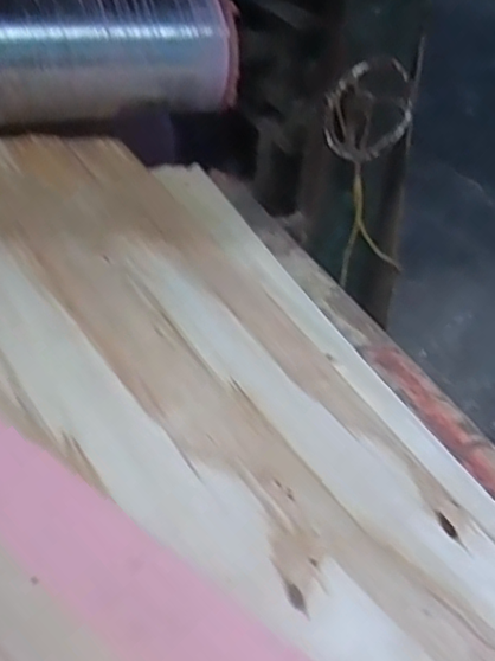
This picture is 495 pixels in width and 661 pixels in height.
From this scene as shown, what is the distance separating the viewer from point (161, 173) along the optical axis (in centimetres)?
121.9

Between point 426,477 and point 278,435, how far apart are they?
17.3 centimetres

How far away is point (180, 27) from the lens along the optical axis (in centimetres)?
117.3

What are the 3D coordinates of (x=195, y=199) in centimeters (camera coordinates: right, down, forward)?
(-8.3, -21.1, 117.0)

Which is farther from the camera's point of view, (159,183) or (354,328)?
(159,183)

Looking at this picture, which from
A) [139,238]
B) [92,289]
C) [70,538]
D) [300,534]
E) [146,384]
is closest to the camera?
[70,538]

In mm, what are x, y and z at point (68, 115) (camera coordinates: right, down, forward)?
(-281, -336, 1152)

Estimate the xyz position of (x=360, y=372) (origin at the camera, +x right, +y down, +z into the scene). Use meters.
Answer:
(0.149, 0.056, 0.924)

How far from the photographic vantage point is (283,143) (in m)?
1.351

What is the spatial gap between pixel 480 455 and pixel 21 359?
555 mm

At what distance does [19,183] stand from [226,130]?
1.905ft

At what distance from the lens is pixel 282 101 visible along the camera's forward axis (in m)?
1.316

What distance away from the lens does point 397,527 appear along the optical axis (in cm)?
69.6

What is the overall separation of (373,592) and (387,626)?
0.112ft

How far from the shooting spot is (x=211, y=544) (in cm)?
64.0

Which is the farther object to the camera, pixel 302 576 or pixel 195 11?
pixel 195 11

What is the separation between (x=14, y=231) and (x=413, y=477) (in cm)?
61.3

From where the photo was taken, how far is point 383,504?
28.37 inches

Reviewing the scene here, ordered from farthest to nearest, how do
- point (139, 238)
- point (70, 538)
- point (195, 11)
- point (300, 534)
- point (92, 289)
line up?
point (195, 11) → point (139, 238) → point (92, 289) → point (300, 534) → point (70, 538)

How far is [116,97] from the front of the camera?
3.844 ft

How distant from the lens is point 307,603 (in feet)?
1.989

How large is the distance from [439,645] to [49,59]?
37.74 inches

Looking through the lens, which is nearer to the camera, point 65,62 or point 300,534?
point 300,534
